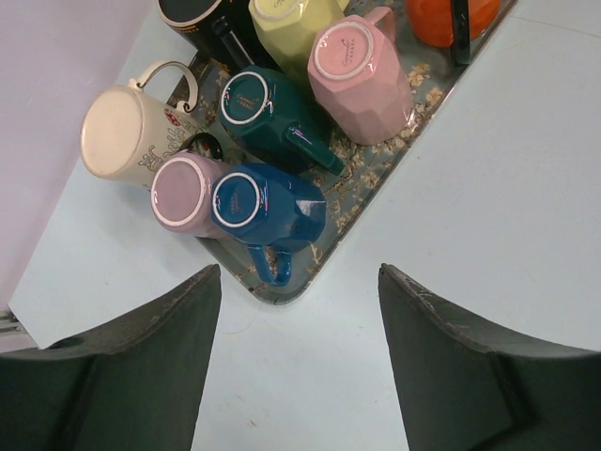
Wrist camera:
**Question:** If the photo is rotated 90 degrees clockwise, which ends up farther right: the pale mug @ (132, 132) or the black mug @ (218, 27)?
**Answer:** The black mug

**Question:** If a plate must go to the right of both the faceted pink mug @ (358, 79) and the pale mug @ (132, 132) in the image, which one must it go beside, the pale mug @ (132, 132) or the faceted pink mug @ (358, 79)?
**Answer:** The faceted pink mug

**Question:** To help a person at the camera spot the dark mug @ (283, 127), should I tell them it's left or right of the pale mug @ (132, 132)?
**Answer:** Right

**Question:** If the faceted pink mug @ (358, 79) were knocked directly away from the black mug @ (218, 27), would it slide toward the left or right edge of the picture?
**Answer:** Right

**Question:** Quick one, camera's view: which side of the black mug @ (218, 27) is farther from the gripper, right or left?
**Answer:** Left

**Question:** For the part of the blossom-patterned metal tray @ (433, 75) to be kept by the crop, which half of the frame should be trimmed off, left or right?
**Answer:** Left

